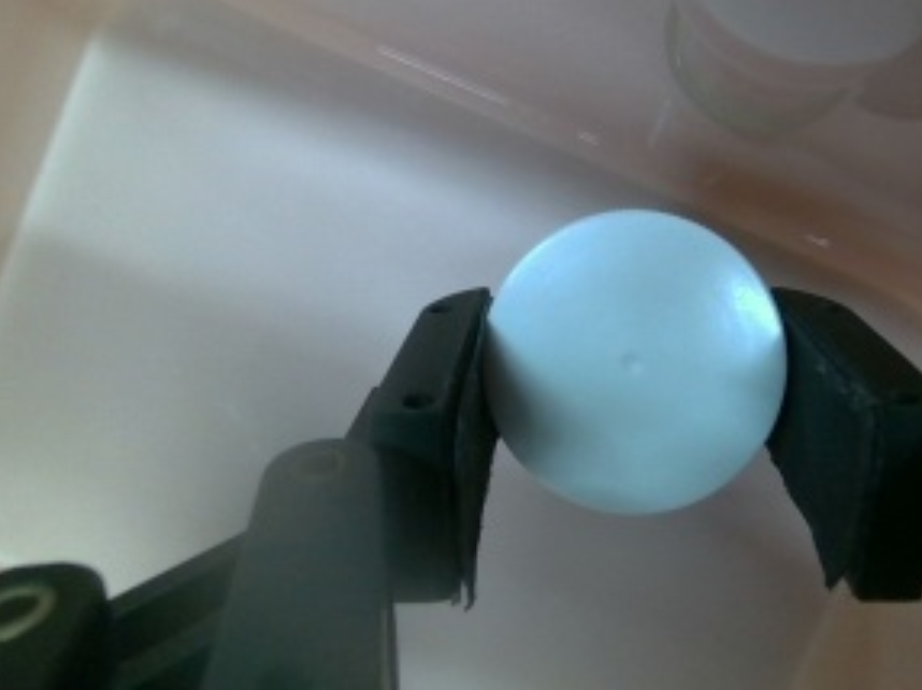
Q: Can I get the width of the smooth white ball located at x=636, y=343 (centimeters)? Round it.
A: 4 centimeters
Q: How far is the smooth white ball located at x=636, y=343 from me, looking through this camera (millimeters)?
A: 91 millimeters
